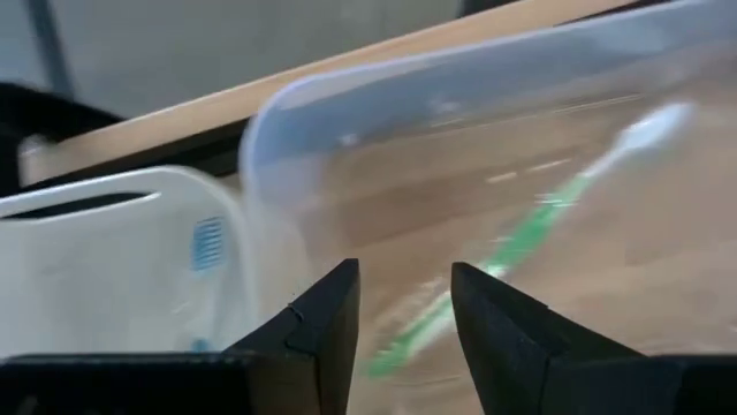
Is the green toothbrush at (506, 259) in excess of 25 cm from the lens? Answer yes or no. No.
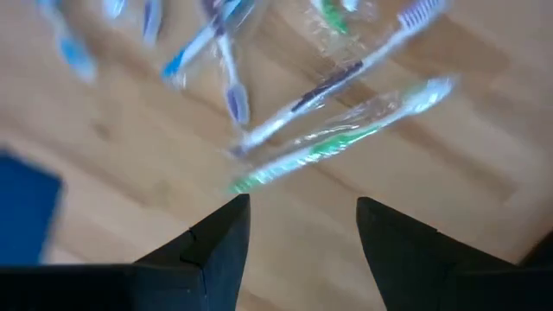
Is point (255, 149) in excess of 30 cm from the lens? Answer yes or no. No.
